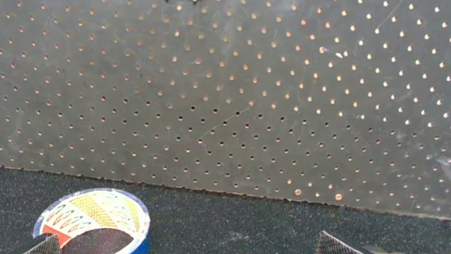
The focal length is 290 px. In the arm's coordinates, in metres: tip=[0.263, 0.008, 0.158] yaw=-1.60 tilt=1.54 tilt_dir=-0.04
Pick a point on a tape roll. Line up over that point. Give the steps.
Tape roll: at (98, 217)
Spot straight below the gripper: below the image
Offset right in the image ≈ -0.079 m
Offset up in the image ≈ 0.138 m
Image right, in the arm's axes = (cos(yaw), sin(yaw)) = (cos(-1.60), sin(-1.60)) = (-0.029, -1.000)
Image up, in the arm's axes = (-sin(yaw), cos(yaw)) = (1.000, -0.029)
Move = offset right × image right + offset up × image up = -0.079 × (-0.029, -1.000) + 0.138 × (1.000, -0.029) = (0.140, 0.075) m
New position = tip + move = (0.263, 0.008) + (0.140, 0.075) = (0.403, 0.083) m
Length of the move = √(0.140² + 0.075²) = 0.159 m
Lined up before the move (within 0.02 m)? 0.159 ≥ 0.02, so no
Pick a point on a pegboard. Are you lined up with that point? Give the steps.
Pegboard: at (274, 94)
Spot straight below the gripper: below the image
Offset right in the image ≈ 0.093 m
Offset up in the image ≈ 0.235 m
Image right, in the arm's axes = (cos(yaw), sin(yaw)) = (cos(-1.60), sin(-1.60)) = (-0.029, -1.000)
Image up, in the arm's axes = (-sin(yaw), cos(yaw)) = (1.000, -0.029)
Move = offset right × image right + offset up × image up = 0.093 × (-0.029, -1.000) + 0.235 × (1.000, -0.029) = (0.232, -0.100) m
New position = tip + move = (0.263, 0.008) + (0.232, -0.100) = (0.495, -0.092) m
Length of the move = √(0.232² + (-0.100)²) = 0.253 m
Lined up (within 0.02 m)? 0.253 ≥ 0.02, so no
